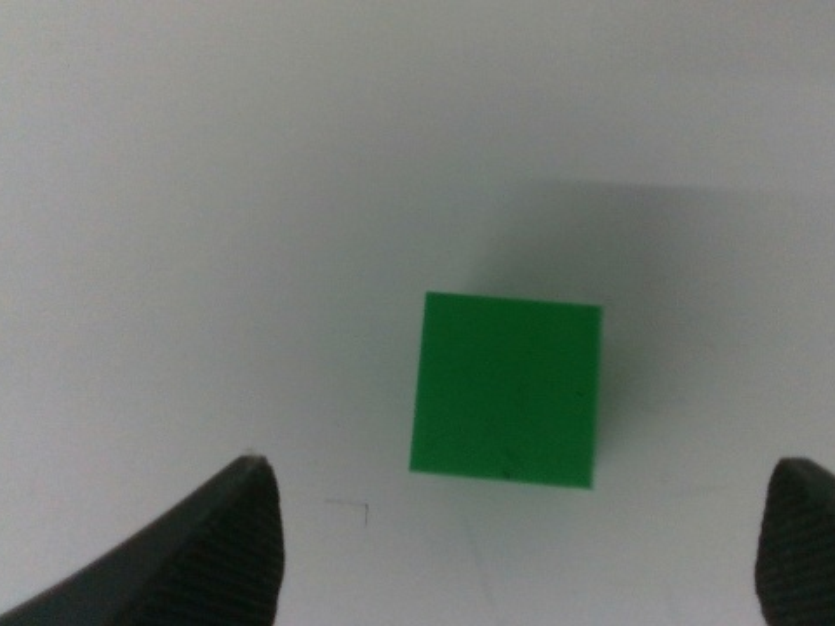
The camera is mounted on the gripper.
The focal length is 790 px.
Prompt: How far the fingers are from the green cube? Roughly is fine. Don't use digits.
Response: nine centimetres

